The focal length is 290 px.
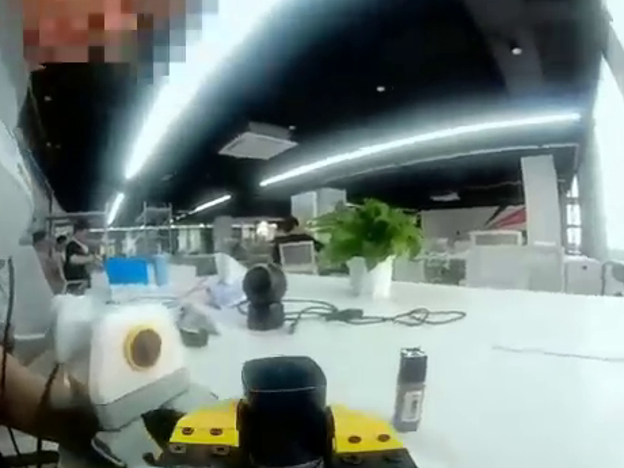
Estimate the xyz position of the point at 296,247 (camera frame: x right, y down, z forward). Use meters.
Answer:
(-0.201, 0.176, 3.735)

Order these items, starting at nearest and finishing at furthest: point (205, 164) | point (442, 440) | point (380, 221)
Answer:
point (442, 440) < point (380, 221) < point (205, 164)

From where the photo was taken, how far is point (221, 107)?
10.498 feet

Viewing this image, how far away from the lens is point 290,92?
9.913ft

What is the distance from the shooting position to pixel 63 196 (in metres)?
3.678

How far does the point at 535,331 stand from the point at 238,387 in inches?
21.16

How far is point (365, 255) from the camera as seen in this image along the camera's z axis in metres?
0.861

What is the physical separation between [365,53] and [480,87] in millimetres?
1368

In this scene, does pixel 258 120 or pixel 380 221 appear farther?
pixel 258 120

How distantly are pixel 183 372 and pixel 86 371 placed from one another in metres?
0.071

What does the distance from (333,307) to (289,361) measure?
0.666 meters

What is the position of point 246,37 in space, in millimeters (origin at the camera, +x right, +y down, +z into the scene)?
(-540, -1757, 2053)

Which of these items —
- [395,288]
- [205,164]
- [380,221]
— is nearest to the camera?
[380,221]

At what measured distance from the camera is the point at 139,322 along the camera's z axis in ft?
0.450

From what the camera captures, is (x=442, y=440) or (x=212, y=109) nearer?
(x=442, y=440)

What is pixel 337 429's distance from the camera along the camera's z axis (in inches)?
2.98

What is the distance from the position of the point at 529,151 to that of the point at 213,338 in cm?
490.7

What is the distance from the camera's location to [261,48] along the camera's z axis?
222.9cm

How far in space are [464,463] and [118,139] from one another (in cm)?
448.8

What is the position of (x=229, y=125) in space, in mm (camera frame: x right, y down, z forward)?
(-1101, -1521, 3658)

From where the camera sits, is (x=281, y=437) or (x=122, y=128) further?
(x=122, y=128)

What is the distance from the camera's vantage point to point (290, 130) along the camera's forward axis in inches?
154.98

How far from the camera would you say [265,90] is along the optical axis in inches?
115.85
